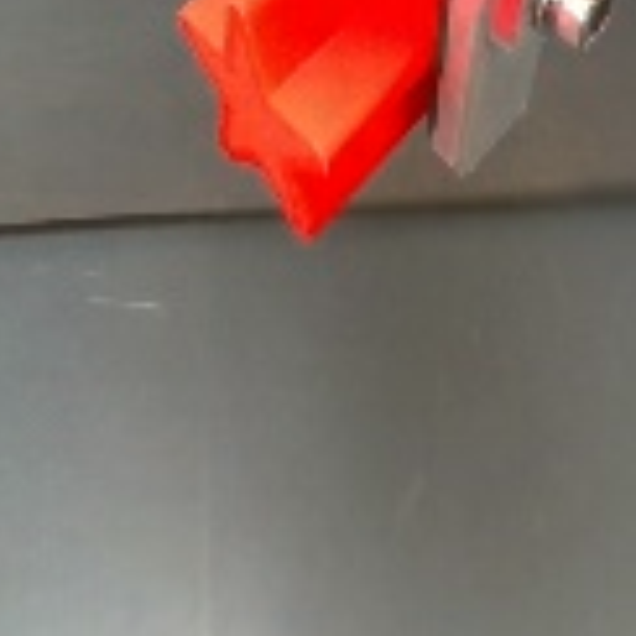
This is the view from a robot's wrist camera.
[request] So how far away from us is pixel 518,560 in this picture?
[A] 29.0 centimeters
[B] 20.6 centimeters
[reply] [A]
[request] How much farther from the viewer is pixel 258,299 than pixel 492,612?
[A] 4.3 centimeters
[B] 7.2 centimeters
[reply] [A]
[request] what depth is pixel 127,341 at
[A] 22.2 centimeters
[B] 32.1 centimeters
[C] 15.4 centimeters
[D] 46.3 centimeters
[reply] [B]
[request] I want the one farther from the camera, pixel 289,628 or pixel 28,310.
[A] pixel 28,310
[B] pixel 289,628
[reply] [A]
[request] For this image, determine the depth of pixel 393,602.
[A] 28.5 centimeters
[B] 59.1 centimeters
[reply] [A]
